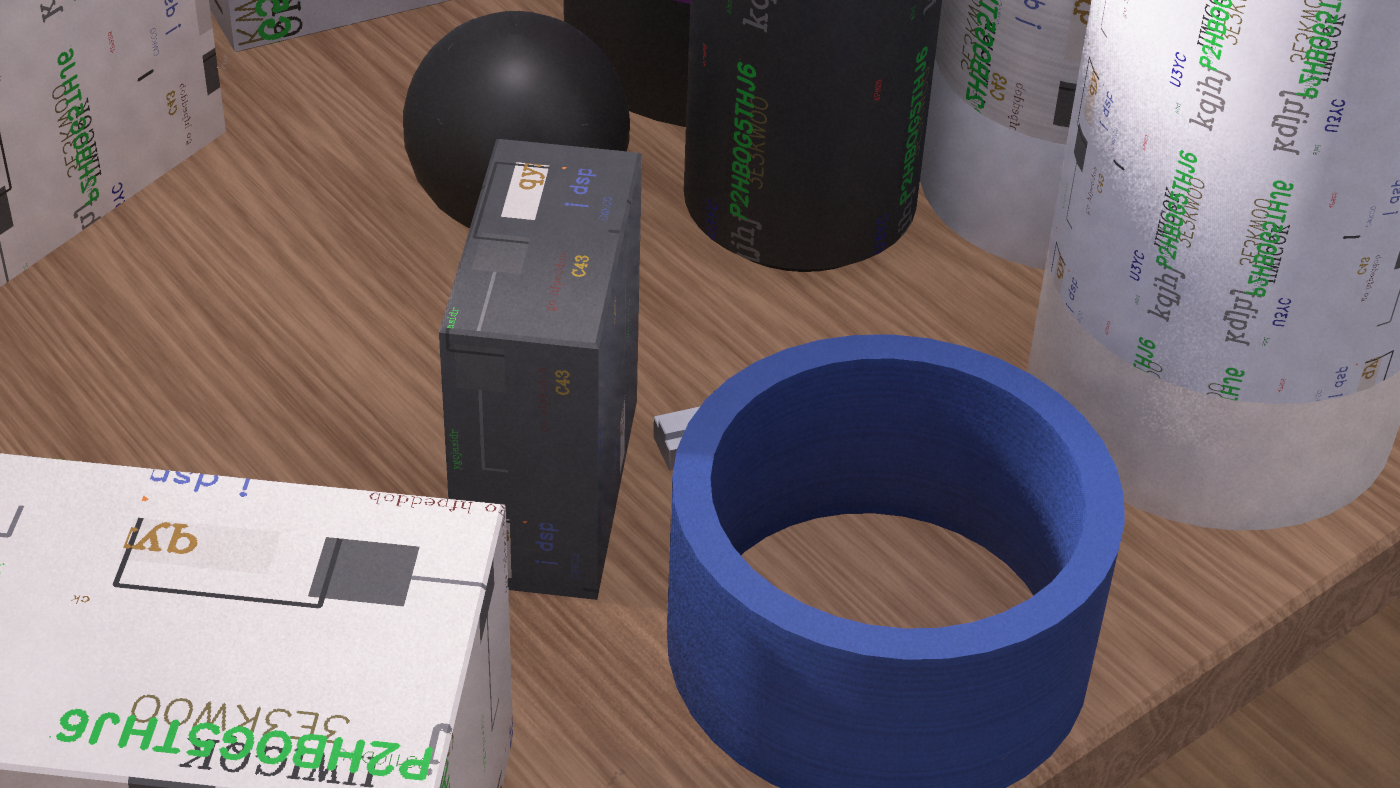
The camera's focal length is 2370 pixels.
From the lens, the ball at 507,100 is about fifty-seven centimetres away.
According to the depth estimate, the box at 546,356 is forty-seven centimetres from the camera.
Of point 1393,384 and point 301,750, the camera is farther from point 1393,384.
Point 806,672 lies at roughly forty-six centimetres from the camera.
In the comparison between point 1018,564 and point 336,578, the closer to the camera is point 336,578.
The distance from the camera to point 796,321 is fifty-nine centimetres.
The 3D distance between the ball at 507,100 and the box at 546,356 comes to twelve centimetres.
